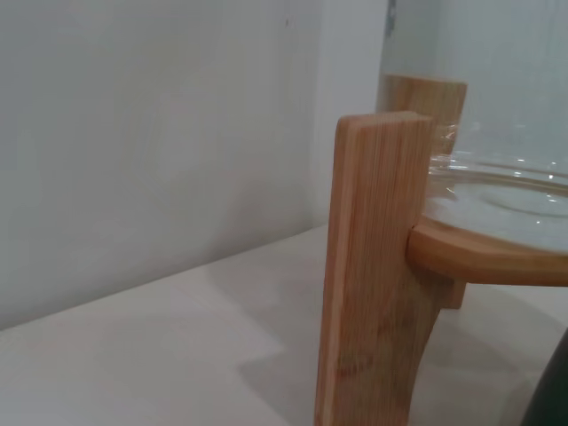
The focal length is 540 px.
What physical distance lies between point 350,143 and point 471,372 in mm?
174

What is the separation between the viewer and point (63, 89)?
292mm

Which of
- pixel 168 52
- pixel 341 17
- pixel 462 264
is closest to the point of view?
pixel 462 264

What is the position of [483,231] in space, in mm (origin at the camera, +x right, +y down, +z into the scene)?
(75, 6, 199)

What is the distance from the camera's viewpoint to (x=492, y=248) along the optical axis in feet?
0.614

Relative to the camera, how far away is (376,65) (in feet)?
1.489

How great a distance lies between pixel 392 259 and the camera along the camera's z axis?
0.663 feet

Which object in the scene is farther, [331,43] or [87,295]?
[331,43]

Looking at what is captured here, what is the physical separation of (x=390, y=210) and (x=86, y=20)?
0.197 m

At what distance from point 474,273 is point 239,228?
0.806 feet

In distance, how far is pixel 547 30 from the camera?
0.180 meters

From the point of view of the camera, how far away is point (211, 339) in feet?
1.000

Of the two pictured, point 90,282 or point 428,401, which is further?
point 90,282

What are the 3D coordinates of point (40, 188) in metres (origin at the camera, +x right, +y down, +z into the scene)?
(-0.132, -0.015, 0.302)

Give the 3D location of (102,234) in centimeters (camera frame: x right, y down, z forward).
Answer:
(-10.9, 1.2, 33.7)

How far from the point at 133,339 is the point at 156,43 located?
170 mm

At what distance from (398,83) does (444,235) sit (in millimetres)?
64

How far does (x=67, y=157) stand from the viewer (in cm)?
30.6

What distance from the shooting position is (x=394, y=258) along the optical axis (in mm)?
202

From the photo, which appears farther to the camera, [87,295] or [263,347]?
[87,295]

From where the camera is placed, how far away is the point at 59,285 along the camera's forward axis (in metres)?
0.330

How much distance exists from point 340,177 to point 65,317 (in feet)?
0.684

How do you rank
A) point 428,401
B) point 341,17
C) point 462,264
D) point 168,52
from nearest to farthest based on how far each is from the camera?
1. point 462,264
2. point 428,401
3. point 168,52
4. point 341,17
